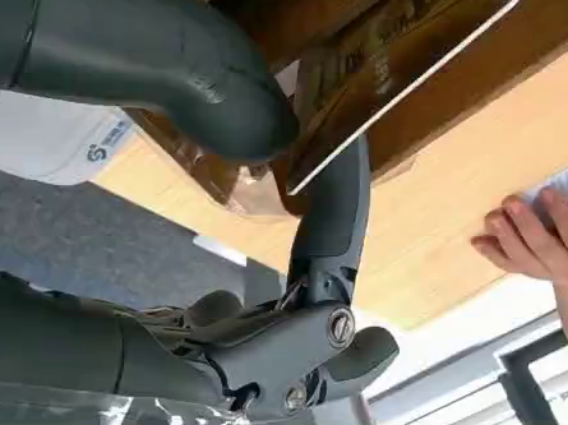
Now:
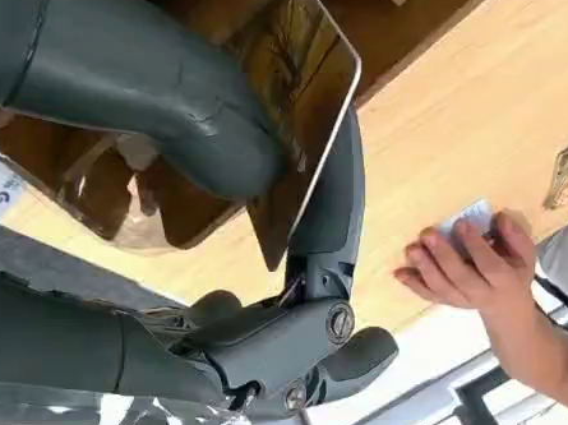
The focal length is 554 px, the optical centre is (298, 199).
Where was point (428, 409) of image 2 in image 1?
[473, 373]
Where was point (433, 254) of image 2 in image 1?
[515, 222]
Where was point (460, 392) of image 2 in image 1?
[505, 359]
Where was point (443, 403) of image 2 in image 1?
[488, 369]
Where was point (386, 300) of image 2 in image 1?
[456, 270]
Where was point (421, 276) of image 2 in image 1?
[500, 244]
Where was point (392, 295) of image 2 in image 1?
[464, 264]
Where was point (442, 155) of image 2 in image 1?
[538, 119]
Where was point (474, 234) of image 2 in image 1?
[560, 202]
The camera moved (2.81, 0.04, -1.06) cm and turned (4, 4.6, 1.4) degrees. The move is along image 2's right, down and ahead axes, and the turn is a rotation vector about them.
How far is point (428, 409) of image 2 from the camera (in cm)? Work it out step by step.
Same point in image 1: (473, 373)
Lens distortion: small
Corrected for the turn = (473, 373) rotated by (-4, -4.6, -1.4) degrees = (433, 408)
Shift in x = 433 − 428 = 5 px, too small to triangulate
Depth by eye ≈ 331.2 cm
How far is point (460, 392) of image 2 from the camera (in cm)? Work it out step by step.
Same point in image 1: (505, 359)
Lens distortion: small
Corrected for the turn = (505, 359) rotated by (-4, -4.6, -1.4) degrees = (464, 392)
Shift in x = 464 − 460 = 4 px, too small to triangulate
Depth by eye ≈ 339.0 cm
